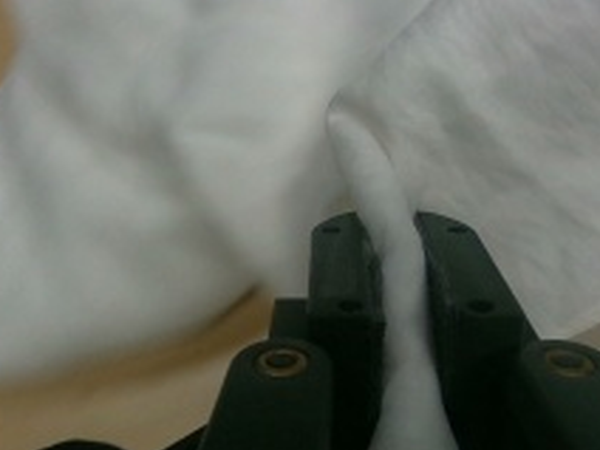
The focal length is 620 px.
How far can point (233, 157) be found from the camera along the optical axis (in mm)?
168

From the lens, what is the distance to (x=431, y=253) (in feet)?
0.316

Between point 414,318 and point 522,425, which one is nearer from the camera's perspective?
point 522,425

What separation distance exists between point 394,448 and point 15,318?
12.1 cm

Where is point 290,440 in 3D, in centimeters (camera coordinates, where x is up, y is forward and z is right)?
(-2.2, 6.1, -0.1)

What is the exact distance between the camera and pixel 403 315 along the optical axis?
0.298ft

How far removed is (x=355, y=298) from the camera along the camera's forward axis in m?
0.085

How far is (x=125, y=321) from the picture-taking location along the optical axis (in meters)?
0.158

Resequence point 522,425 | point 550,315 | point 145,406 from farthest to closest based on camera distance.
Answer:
point 145,406 > point 550,315 > point 522,425

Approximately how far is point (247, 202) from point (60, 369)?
0.065 metres

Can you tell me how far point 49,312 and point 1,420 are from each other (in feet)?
0.097

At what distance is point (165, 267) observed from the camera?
16.2cm

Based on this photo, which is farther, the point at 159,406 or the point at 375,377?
the point at 159,406

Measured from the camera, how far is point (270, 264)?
156 mm

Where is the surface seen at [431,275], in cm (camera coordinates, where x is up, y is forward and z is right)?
(-0.8, 9.3, 2.0)

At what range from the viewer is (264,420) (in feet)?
0.211

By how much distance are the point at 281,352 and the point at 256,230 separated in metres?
0.085
